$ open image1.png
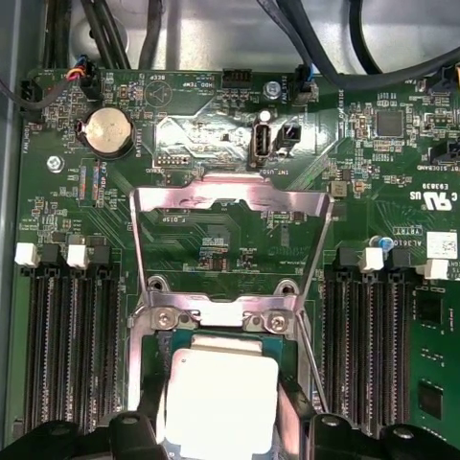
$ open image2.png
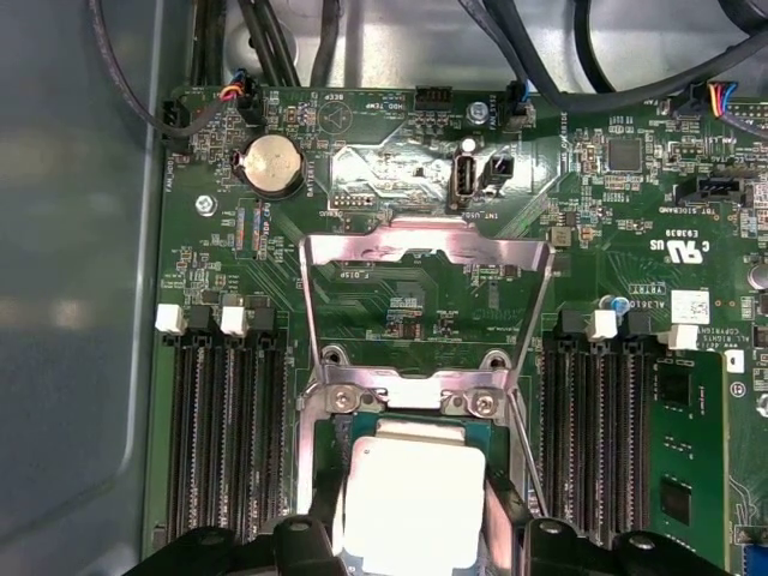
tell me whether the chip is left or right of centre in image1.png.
Right
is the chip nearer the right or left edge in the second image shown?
Right
